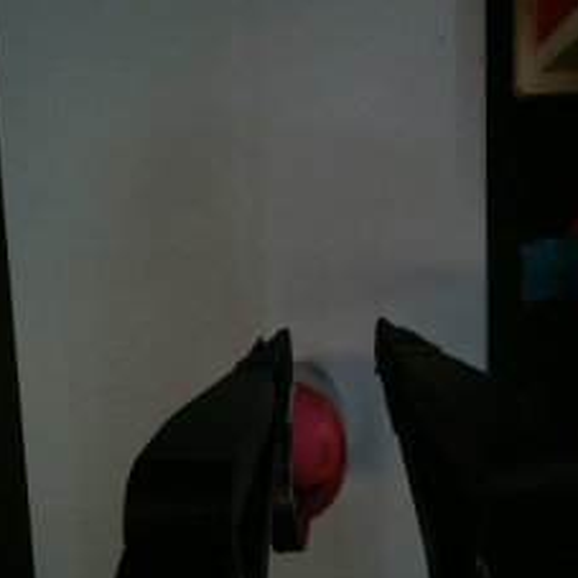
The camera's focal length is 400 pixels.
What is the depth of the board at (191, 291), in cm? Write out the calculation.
Physical size ≈ 24.5 cm
Edges: (14, 291), (485, 291)
Apparent size = 485 - 14 = 471 px
Depth = focal length · physical size / apparent size = 400 · 24.5 / 471 = 20.8 cm
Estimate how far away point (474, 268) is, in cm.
19.6
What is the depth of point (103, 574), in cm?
22.3
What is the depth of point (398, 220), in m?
0.196
